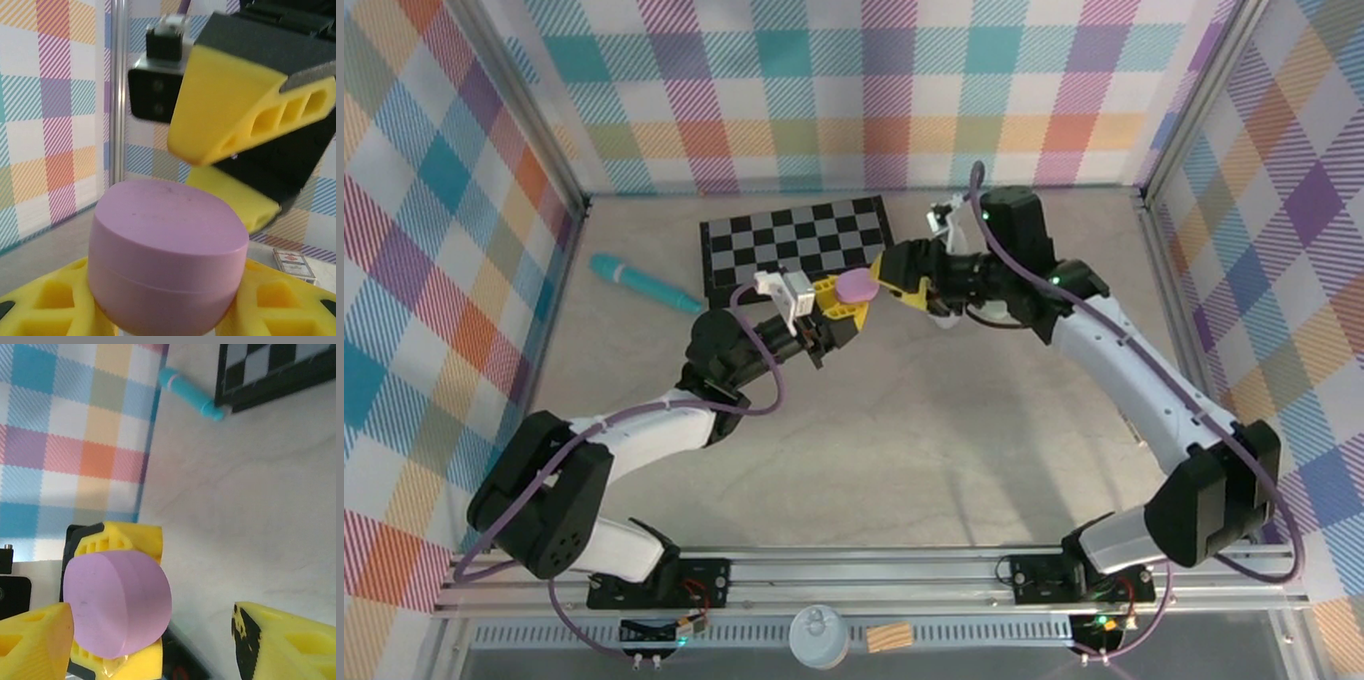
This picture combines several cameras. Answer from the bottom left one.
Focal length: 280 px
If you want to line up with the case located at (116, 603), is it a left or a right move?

The case located at (116, 603)? left.

